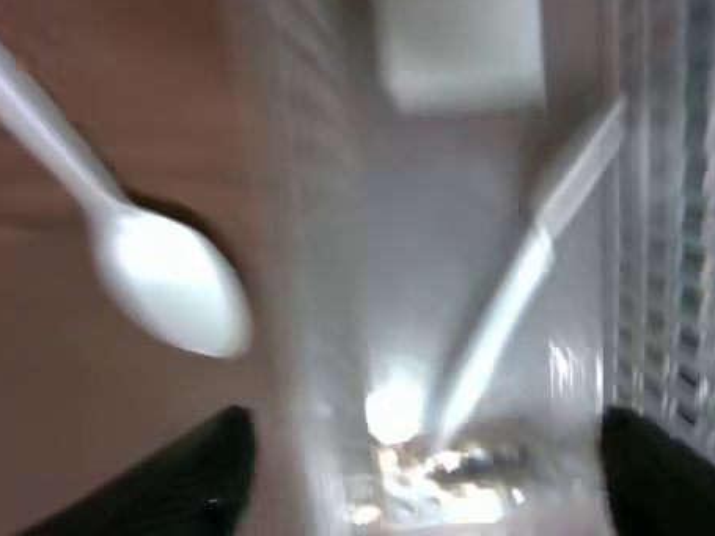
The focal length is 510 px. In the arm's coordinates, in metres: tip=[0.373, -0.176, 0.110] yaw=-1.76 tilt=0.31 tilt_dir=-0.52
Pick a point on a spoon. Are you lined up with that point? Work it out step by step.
Spoon: pixel (168, 275)
Spot straight below the gripper: (389, 288)
Error right in the image ≈ -0.085 m
Error up in the image ≈ 0.008 m
Image right, in the arm's axes = (cos(yaw), sin(yaw)) = (cos(-1.76), sin(-1.76)) = (-0.188, -0.982)
Image up, in the arm's axes = (-sin(yaw), cos(yaw)) = (0.982, -0.188)
Move = error right · image right + error up · image up = -0.085 · (-0.188, -0.982) + 0.008 · (0.982, -0.188) = (0.024, 0.082) m
Goal = tip + move = (0.373, -0.176) + (0.024, 0.082) = (0.397, -0.094) m
Distance to move = √(0.024² + 0.082²) = 0.085 m
Lined up (within 0.02 m)? 0.085 ≥ 0.02, so no
